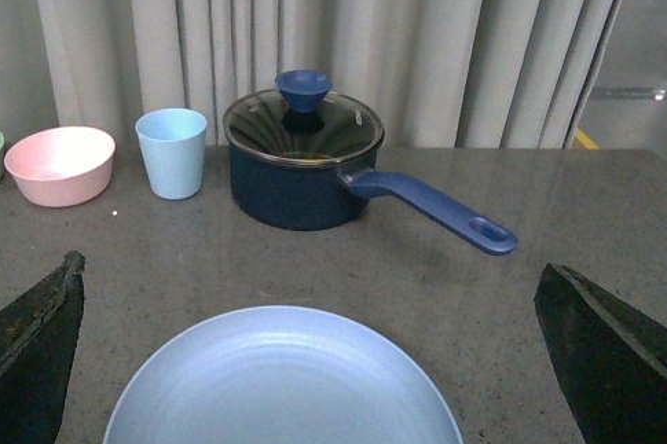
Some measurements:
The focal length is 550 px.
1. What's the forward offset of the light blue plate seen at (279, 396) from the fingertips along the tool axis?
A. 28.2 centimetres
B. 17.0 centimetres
B
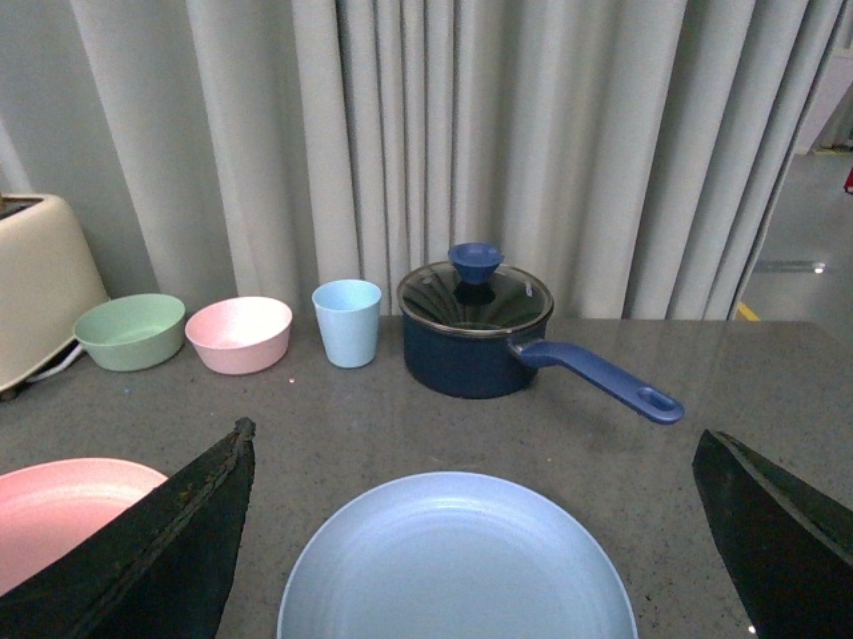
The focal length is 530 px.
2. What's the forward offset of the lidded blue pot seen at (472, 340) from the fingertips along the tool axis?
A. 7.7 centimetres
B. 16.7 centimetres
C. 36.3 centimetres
C
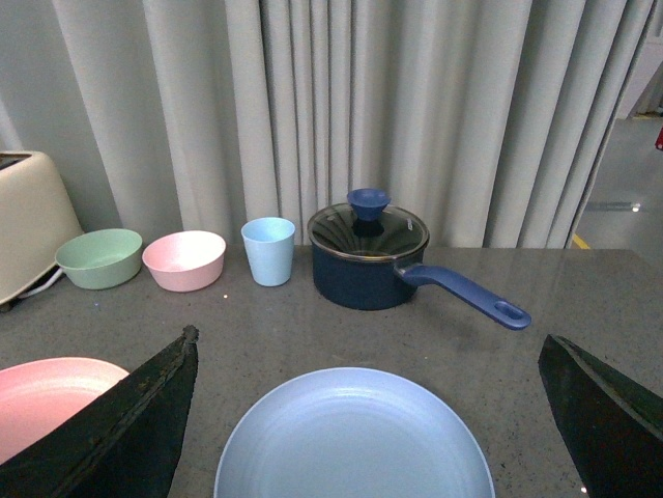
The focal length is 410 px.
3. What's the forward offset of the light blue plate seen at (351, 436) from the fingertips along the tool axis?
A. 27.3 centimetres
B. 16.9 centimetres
B
